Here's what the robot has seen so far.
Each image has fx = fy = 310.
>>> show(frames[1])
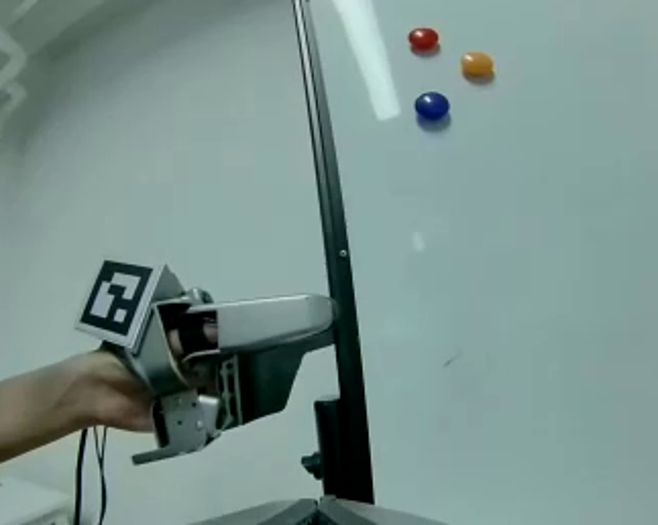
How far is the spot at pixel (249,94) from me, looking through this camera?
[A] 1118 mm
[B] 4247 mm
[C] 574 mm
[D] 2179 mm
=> [A] 1118 mm
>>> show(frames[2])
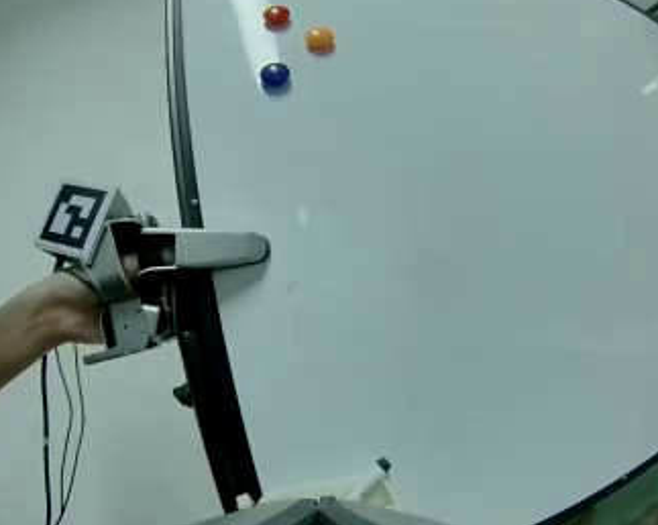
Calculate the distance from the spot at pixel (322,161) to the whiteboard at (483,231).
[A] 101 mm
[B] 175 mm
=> [B] 175 mm
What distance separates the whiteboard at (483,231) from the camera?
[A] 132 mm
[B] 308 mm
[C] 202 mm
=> [B] 308 mm
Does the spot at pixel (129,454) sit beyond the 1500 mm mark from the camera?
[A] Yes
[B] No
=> [B] No
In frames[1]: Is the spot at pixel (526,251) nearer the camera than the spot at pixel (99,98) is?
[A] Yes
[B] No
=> [A] Yes
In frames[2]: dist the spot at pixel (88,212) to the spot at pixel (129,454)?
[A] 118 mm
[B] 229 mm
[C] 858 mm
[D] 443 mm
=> [C] 858 mm
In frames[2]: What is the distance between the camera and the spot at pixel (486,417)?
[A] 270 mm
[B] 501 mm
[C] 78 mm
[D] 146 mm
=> [A] 270 mm
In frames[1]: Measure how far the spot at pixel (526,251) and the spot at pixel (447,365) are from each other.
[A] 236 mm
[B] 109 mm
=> [B] 109 mm
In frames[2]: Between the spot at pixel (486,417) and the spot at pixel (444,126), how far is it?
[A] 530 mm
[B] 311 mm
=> [B] 311 mm
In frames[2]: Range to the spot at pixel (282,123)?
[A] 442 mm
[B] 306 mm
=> [B] 306 mm
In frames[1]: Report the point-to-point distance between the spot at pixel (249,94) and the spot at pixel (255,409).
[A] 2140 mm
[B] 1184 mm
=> [B] 1184 mm
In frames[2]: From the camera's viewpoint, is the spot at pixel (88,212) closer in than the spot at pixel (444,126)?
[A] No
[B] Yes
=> [B] Yes
